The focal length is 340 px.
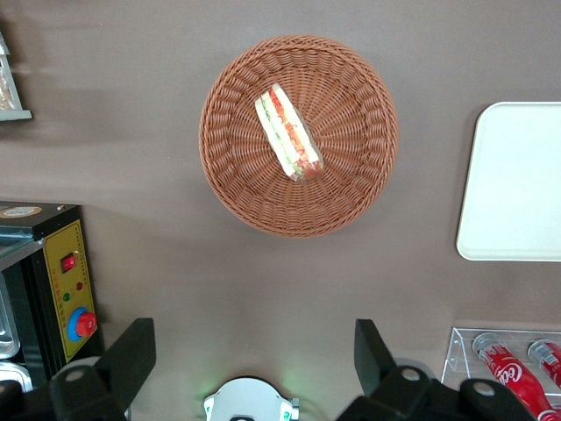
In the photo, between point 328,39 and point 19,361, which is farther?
point 19,361

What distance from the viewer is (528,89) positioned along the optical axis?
51.4cm

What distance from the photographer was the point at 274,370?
702 mm

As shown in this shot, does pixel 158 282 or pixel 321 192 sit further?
pixel 158 282

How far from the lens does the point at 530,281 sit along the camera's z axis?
61.5 centimetres

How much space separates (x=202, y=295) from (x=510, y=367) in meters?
0.552

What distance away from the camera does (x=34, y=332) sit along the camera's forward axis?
51.6 cm

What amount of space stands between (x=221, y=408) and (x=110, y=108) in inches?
22.89

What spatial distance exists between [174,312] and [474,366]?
23.85 inches

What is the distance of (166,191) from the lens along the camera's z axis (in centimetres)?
58.9

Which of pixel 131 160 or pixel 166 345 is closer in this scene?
pixel 131 160

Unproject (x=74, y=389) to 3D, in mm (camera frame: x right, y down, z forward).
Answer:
(-61, 51, 98)

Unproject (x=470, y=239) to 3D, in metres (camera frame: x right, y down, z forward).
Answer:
(0.328, 0.043, 0.593)

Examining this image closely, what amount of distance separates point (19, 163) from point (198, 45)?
14.73 inches

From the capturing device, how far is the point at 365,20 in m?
0.495

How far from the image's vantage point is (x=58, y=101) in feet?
1.800

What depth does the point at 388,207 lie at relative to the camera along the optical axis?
0.582 meters

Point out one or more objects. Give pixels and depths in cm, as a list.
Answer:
- sandwich (288, 133): 45.4 cm
- black control box (53, 290): 53.5 cm
- cream tray (517, 184): 55.9 cm
- round reddish-brown wicker basket (351, 175): 55.2 cm
